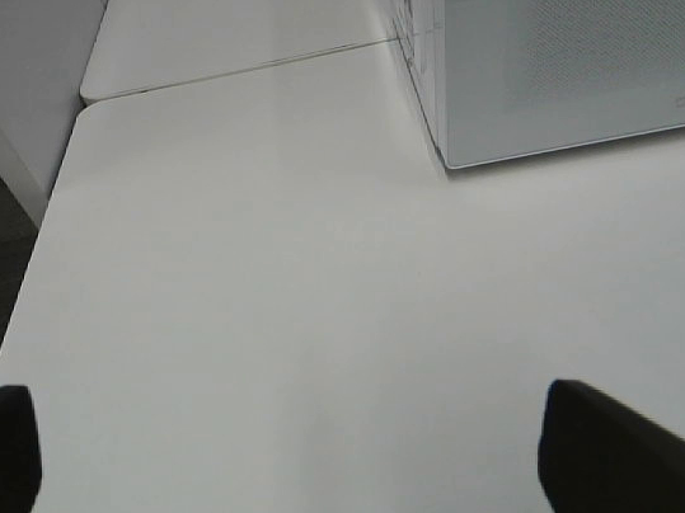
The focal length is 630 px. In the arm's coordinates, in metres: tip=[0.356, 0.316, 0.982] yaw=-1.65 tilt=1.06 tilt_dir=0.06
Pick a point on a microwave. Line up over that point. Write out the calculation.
Microwave: pixel (561, 76)
Going straight down, the gripper lands: below the image
Gap right in the image ≈ 0.158 m
Gap up in the image ≈ 0.348 m
Image right, in the arm's axes = (cos(yaw), sin(yaw)) = (cos(-1.65), sin(-1.65)) = (-0.079, -0.997)
Image up, in the arm's axes = (-sin(yaw), cos(yaw)) = (0.997, -0.079)
Move = gap right × image right + gap up × image up = 0.158 × (-0.079, -0.997) + 0.348 × (0.997, -0.079) = (0.334, -0.185) m
New position = tip + move = (0.356, 0.316) + (0.334, -0.185) = (0.690, 0.131) m
Distance to move = √(0.334² + (-0.185)²) = 0.382 m
Lined up to begin with (within 0.02 m)? 0.382 ≥ 0.02, so no
